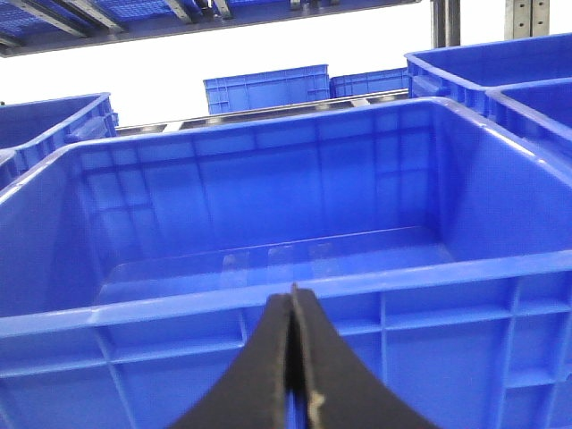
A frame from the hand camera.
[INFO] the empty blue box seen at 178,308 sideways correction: 53 millimeters to the left.
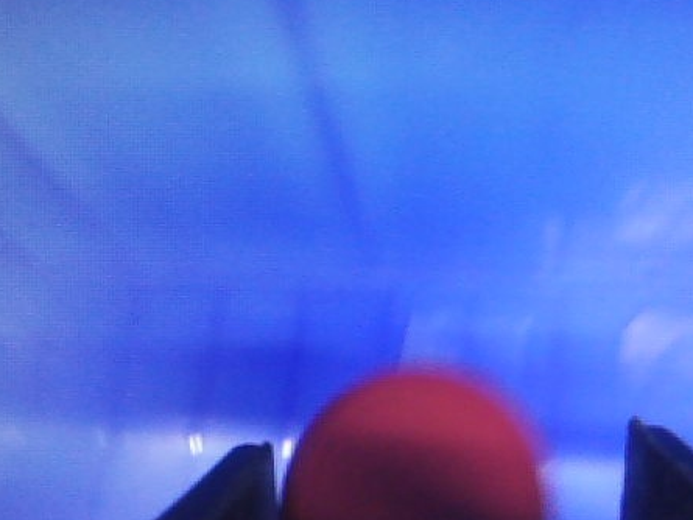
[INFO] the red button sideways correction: 6 millimeters to the left.
